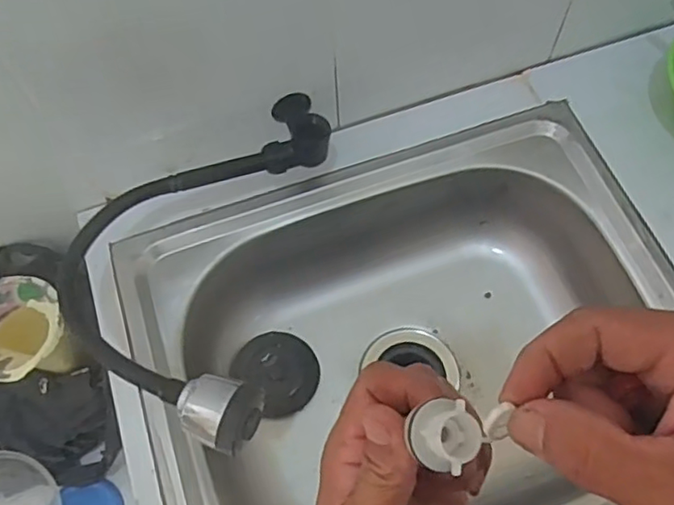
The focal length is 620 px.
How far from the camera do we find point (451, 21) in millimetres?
659

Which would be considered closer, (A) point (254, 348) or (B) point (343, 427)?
(B) point (343, 427)

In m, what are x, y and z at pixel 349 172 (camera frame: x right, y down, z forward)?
(0.013, -0.086, 0.662)

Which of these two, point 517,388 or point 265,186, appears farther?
point 265,186

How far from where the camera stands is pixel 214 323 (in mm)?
644

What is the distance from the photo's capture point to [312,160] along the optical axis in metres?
0.575

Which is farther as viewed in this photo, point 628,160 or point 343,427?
point 628,160

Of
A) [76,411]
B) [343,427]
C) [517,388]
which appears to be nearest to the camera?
[517,388]

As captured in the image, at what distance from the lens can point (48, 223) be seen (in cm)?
78.4

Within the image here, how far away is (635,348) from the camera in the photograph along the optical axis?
0.207 meters

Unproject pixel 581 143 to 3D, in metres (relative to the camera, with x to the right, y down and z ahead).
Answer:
(0.255, -0.114, 0.641)

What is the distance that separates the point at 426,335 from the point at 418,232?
0.382 feet

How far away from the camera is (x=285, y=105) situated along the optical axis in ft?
1.979

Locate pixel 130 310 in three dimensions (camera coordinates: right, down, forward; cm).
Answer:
(-19.3, 5.4, 57.7)

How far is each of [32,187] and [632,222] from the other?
68.7 centimetres

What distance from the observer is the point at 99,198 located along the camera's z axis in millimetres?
617

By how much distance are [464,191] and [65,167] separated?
41.2cm

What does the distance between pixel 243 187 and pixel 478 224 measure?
265mm

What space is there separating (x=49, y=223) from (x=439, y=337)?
0.507m

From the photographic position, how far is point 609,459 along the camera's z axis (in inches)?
7.53

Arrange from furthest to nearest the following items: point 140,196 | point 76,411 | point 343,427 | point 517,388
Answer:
point 76,411 → point 140,196 → point 343,427 → point 517,388

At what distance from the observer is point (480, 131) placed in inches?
26.13

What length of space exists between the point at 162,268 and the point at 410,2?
376 mm
